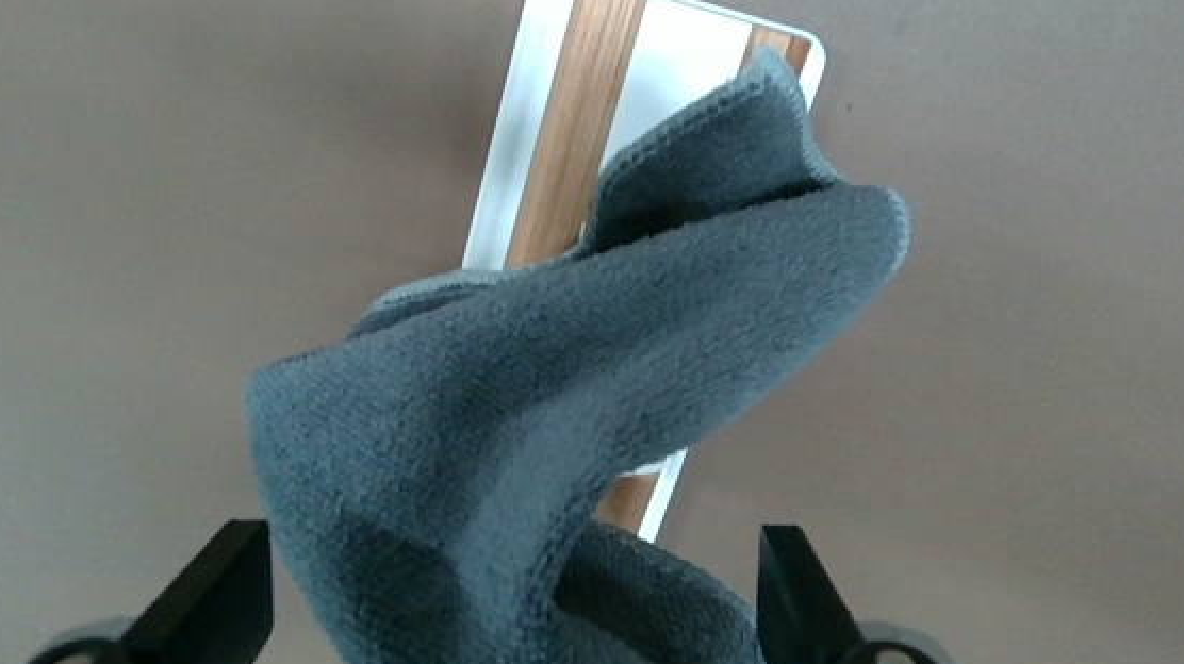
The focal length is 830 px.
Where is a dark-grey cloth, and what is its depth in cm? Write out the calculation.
Position in the image: (439, 452)
Edge pixels: (339, 648), (834, 335)
Size in the image = √((834 − 339)² + (648 − 335)²) = 586 px
Physical size ≈ 10.8 cm
Distance from the camera = focal length × physical size ÷ size in the image = 830 × 10.8 ÷ 586 = 15.3 cm
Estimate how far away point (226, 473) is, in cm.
36.7
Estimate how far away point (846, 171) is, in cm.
29.8
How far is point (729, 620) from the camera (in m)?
0.16
